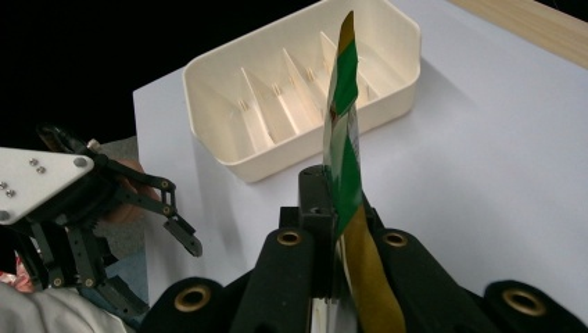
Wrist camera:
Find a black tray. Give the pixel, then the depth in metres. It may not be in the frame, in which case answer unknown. unknown
Locate the tray and estimate the distance from the camera (metres). It may not be in the frame, in which case answer unknown. <298, 97>, 0.399 metres
